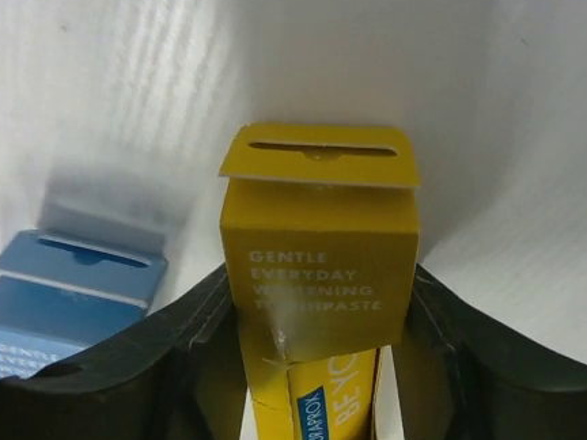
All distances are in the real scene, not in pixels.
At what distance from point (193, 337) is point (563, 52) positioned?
93 millimetres

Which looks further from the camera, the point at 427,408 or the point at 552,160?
the point at 552,160

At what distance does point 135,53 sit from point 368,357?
0.295ft

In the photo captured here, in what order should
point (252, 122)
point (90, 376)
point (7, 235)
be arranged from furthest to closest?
point (7, 235) > point (252, 122) > point (90, 376)

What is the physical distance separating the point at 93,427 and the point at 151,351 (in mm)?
31

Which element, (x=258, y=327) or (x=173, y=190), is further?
(x=173, y=190)

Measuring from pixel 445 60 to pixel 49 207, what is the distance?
0.11 meters

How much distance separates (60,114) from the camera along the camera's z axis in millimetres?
127

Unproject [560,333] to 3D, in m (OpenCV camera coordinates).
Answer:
(0.085, 0.036, 0.167)

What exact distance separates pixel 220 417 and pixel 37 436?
0.212 ft

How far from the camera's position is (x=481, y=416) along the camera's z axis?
0.215ft

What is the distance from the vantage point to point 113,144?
132 mm

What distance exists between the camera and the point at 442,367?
0.09m

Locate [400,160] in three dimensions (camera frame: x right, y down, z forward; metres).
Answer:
(0.022, -0.012, 0.108)

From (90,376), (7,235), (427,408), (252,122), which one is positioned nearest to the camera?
(90,376)

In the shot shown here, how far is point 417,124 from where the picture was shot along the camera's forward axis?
0.12 meters

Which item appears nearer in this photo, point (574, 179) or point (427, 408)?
point (427, 408)

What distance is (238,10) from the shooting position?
0.353 ft

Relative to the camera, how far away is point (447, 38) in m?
0.11

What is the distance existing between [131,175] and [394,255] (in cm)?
7.2

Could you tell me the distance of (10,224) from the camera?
15.2 cm

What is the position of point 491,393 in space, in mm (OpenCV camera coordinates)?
(23, 20, 62)

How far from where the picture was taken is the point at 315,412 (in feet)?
0.46
